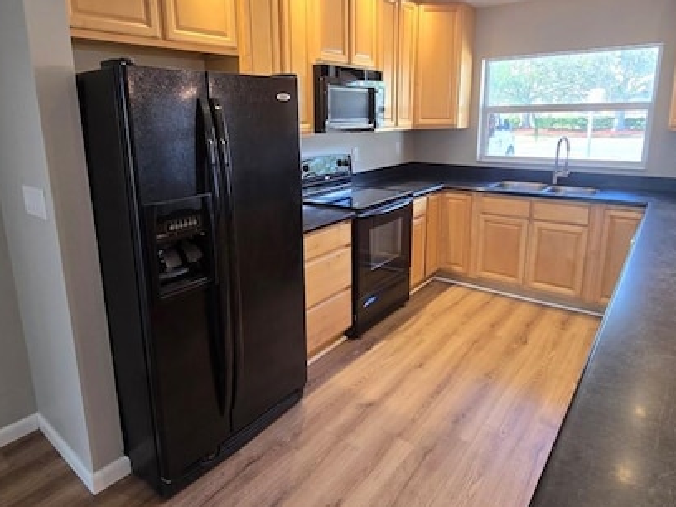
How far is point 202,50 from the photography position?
1.96 metres

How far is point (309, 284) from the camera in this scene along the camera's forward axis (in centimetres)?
249

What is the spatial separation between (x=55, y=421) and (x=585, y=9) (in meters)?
4.26

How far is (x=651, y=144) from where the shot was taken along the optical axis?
332 centimetres

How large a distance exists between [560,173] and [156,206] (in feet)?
10.7

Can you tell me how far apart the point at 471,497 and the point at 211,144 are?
169cm

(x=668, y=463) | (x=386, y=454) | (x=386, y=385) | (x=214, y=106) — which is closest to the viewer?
(x=668, y=463)

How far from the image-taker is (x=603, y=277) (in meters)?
3.22

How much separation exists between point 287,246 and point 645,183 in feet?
9.54

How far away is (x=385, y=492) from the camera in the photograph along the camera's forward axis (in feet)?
6.18

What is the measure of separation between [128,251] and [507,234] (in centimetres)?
284

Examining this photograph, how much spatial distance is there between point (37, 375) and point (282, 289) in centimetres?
121

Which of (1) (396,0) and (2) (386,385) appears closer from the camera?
(2) (386,385)

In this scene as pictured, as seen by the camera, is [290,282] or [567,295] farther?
[567,295]

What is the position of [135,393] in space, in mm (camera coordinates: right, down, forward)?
(-808, 542, 1777)

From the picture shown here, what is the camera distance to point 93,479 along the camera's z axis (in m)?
1.84

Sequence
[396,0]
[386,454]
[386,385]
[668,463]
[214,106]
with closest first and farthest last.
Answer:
[668,463], [214,106], [386,454], [386,385], [396,0]

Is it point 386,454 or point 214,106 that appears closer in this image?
point 214,106

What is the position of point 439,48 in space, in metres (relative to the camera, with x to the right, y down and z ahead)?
(0.83, -1.70, 3.53)

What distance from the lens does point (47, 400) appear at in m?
2.04

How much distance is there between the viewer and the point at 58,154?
1483 mm

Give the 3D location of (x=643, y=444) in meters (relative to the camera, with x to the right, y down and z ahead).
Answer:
(0.53, 0.33, 0.84)

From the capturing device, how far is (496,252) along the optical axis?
3590 mm
